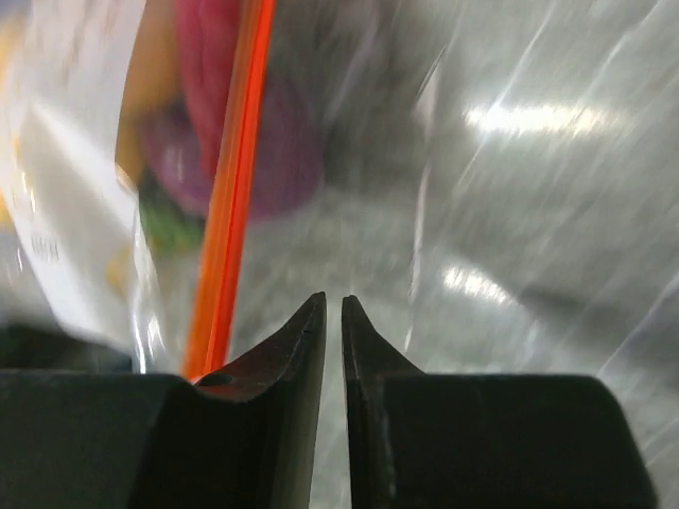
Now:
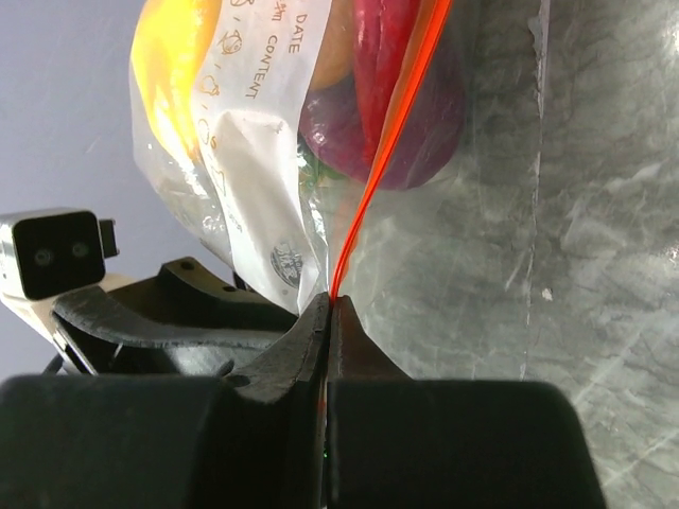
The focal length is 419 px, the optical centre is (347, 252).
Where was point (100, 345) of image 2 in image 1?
out of view
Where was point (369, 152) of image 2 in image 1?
moved
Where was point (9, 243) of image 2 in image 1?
out of view
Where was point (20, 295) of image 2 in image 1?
out of view
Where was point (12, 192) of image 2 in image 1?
out of view
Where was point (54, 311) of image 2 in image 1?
out of view
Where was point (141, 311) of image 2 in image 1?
out of view
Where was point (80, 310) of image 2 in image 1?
out of view
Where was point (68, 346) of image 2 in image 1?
out of view
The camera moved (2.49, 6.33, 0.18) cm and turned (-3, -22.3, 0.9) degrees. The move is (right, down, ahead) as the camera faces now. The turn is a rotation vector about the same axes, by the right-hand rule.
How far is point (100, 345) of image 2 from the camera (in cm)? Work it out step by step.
Same point in image 1: out of view, so can't triangulate
Depth by eye: about 18.2 cm
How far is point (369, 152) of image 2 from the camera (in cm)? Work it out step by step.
Same point in image 1: it moved, so can't triangulate
Depth by eye: about 14.0 cm
